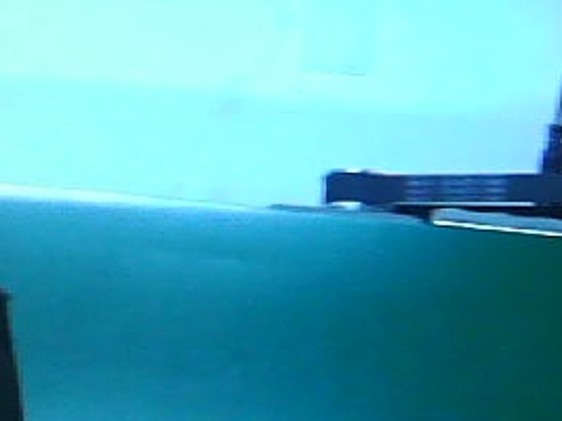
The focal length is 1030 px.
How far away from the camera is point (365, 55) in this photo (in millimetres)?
416

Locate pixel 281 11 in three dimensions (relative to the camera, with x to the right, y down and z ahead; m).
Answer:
(0.000, -0.083, 0.429)

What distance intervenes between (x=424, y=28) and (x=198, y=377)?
18.6 centimetres

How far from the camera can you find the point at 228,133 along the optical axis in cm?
41.0

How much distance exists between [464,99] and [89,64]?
15.4cm

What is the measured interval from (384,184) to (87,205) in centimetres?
9.5

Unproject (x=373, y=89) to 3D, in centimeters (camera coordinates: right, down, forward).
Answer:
(3.7, -4.8, 41.0)

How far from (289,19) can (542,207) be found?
0.509 feet

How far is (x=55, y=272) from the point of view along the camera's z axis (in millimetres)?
319

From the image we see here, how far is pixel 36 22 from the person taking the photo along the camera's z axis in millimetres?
438

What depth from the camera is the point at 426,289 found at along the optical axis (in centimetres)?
30.4

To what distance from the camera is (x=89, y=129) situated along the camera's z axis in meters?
0.417

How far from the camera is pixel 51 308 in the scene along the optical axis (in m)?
0.315

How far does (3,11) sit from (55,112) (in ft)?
0.188

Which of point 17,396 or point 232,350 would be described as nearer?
point 17,396

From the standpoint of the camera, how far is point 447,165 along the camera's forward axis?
395mm

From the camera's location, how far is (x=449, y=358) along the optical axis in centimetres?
29.6

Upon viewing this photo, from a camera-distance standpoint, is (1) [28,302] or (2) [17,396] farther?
(1) [28,302]

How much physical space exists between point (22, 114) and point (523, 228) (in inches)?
8.45

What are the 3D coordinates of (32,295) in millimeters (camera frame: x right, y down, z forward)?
(-73, 24, 317)

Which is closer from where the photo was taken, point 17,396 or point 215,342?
point 17,396
